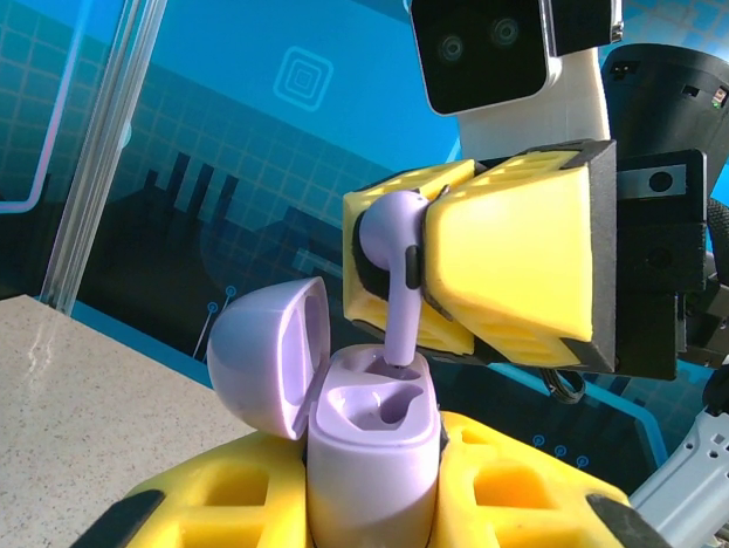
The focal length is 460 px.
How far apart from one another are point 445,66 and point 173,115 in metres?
0.668

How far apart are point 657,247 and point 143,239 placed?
0.766 meters

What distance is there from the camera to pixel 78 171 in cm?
71.0

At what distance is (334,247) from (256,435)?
628 millimetres

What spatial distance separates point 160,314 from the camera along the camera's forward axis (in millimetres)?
765

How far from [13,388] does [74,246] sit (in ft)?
0.944

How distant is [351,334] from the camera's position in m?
0.718

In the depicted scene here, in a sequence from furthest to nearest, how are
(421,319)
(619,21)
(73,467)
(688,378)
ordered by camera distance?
(688,378) → (73,467) → (619,21) → (421,319)

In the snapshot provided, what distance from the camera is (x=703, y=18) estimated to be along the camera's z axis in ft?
1.862

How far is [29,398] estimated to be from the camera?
1.712 ft

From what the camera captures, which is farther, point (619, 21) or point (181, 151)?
point (181, 151)

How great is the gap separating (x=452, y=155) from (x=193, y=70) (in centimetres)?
41.2

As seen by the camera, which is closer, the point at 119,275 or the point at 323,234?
the point at 323,234

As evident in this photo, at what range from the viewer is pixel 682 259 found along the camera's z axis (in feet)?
0.410

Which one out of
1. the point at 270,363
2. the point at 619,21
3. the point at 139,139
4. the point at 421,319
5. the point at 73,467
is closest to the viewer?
the point at 270,363

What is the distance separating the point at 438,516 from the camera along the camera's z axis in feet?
0.211

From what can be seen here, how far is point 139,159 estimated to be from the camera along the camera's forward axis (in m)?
0.726

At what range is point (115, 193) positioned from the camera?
2.431ft

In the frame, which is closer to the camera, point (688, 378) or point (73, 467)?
point (73, 467)

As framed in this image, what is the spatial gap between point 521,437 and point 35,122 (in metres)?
0.828

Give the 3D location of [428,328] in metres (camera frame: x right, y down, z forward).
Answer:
(0.016, 0.014, 0.116)

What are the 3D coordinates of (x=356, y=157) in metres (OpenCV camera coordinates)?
(-0.012, -0.172, 0.676)

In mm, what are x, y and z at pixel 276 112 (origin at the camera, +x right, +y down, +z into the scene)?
(-131, -241, 683)
